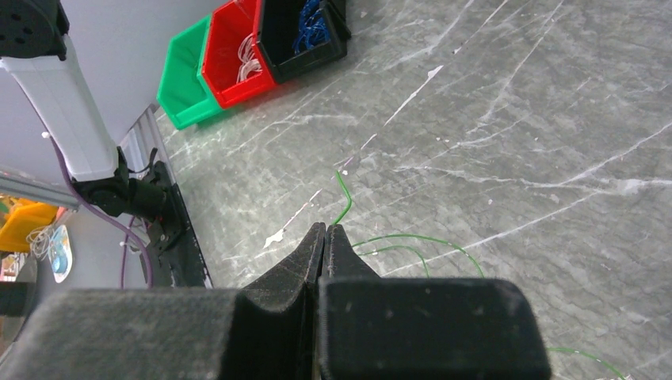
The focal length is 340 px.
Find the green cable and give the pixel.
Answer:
(349,201)

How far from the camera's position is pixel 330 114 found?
48.8 centimetres

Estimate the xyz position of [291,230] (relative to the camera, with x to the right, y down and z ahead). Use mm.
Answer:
(-67, 56, 455)

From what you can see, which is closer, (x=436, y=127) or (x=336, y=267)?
(x=336, y=267)

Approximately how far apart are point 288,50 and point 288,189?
0.230m

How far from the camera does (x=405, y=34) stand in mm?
464

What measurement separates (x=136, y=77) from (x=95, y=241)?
361 mm

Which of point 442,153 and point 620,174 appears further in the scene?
point 442,153

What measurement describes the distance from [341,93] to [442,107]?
155mm

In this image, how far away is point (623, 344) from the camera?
25.3 centimetres

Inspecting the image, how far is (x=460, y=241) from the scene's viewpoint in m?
0.339

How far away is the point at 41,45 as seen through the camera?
13.39 inches

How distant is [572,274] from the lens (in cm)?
28.3

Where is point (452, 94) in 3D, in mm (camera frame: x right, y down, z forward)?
(127, -109, 397)

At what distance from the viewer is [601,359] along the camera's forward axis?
256mm

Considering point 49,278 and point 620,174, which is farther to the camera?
point 49,278

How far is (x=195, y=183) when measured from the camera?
0.605m

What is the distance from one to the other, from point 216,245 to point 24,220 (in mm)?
678
